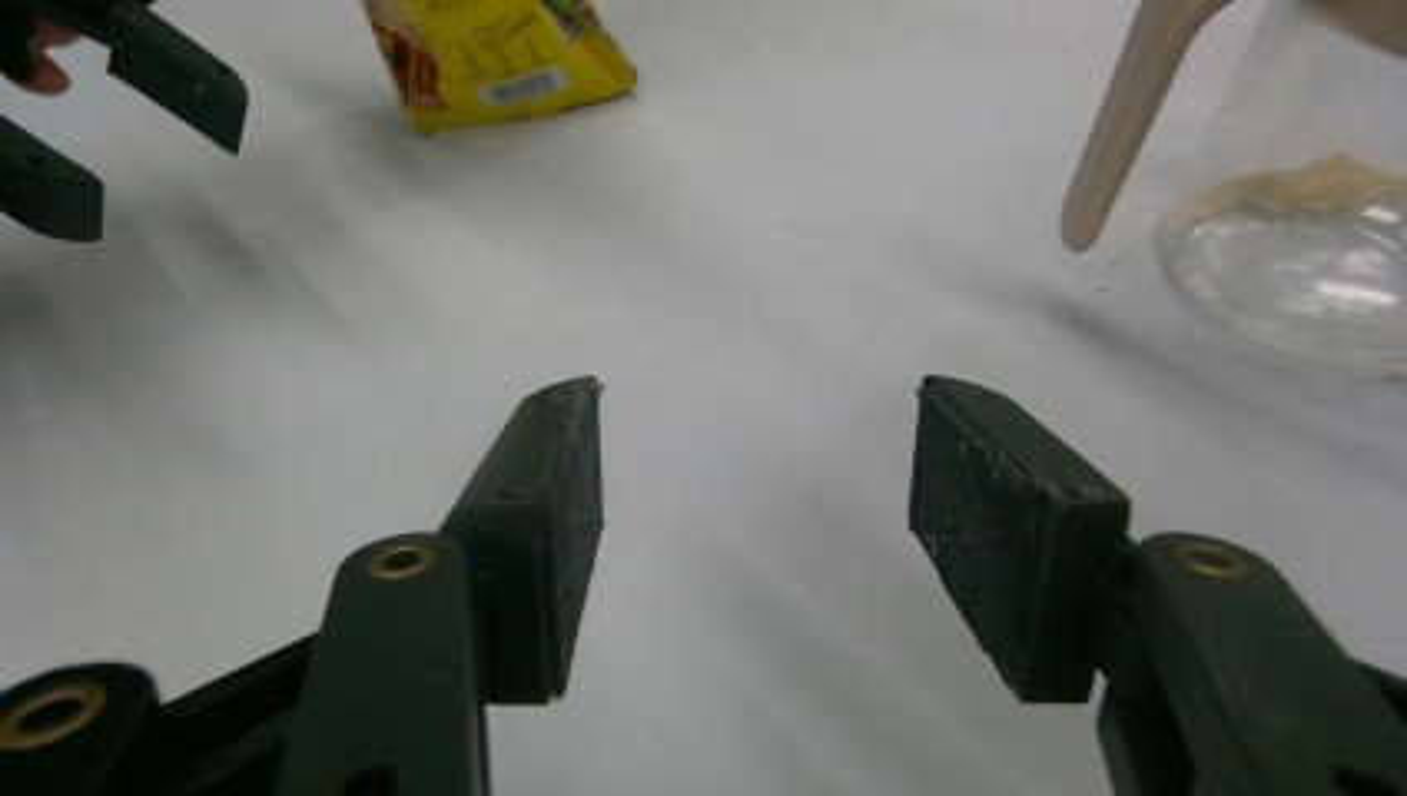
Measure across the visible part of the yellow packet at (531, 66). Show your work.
True size ≈ 9.8 cm
Edge pixels: (389, 66), (632, 66)
Size in pixels = 632 − 389 = 243 px
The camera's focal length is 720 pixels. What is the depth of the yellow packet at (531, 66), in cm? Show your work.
Depth = focal length × true size / size in pixels = 720 × 9.8 / 243 = 29.0 cm
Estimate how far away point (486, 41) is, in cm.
26.0
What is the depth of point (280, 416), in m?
0.221
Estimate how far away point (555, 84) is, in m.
0.280
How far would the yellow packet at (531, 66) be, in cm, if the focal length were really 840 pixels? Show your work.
Depth = focal length × true size / size in pixels = 840 × 9.8 / 243 = 33.9 cm
